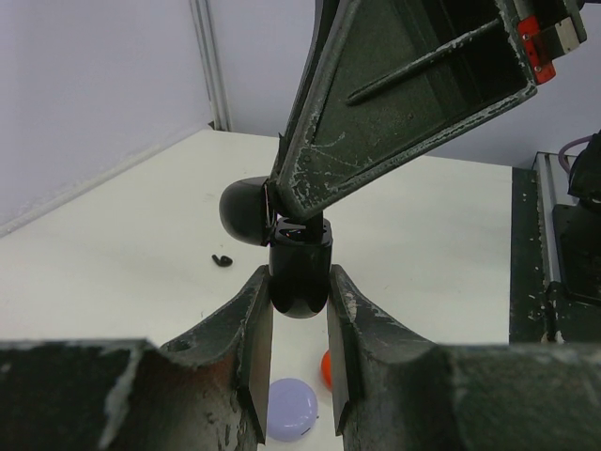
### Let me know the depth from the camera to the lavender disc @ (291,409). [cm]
29.3

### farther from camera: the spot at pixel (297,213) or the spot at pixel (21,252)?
spot at pixel (21,252)

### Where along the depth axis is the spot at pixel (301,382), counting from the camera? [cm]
31.3

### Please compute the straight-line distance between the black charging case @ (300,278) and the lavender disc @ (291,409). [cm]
21.7

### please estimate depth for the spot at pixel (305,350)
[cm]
35.7

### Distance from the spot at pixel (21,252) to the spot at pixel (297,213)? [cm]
58.1

